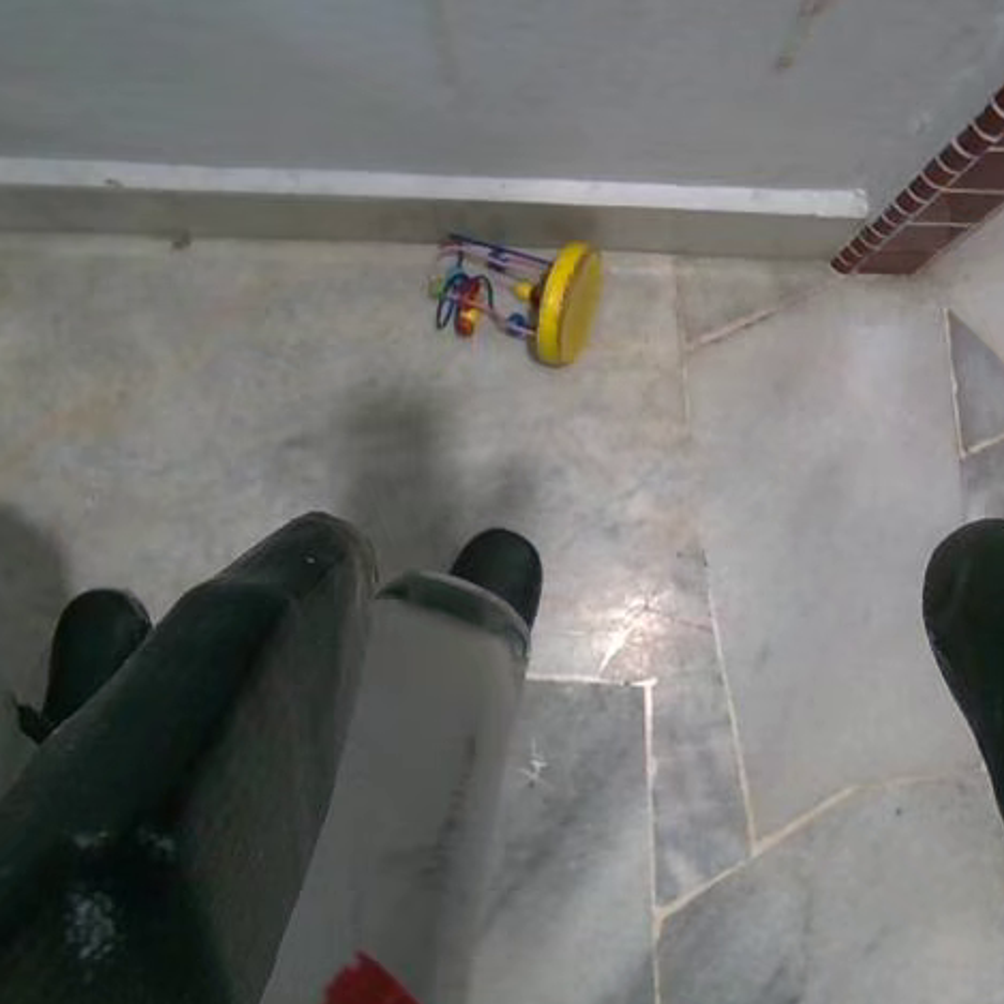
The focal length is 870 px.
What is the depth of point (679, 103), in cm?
47.5
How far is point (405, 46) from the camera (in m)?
0.42
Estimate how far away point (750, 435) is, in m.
0.66
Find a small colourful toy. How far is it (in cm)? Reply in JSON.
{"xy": [557, 290], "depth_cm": 57.7}
